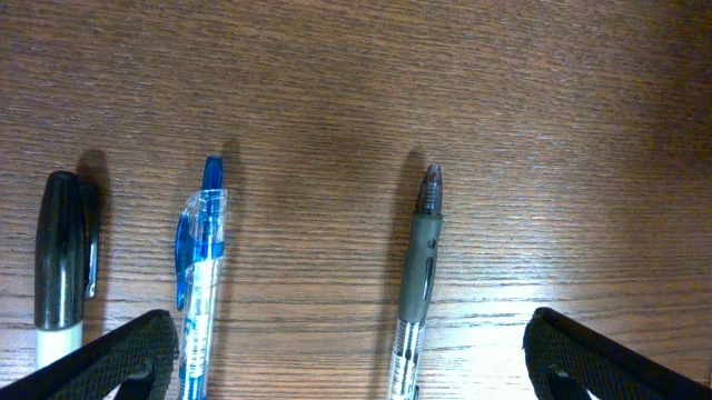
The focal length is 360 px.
Which direction of camera yaw, left or right, would bring the blue pen seen at <201, 223> closer to the middle of the image? left
In a copy of this image mirrored top-to-bottom, is the blue pen seen at <201, 223> to the right or left of the grey pen seen at <426, 222>? left
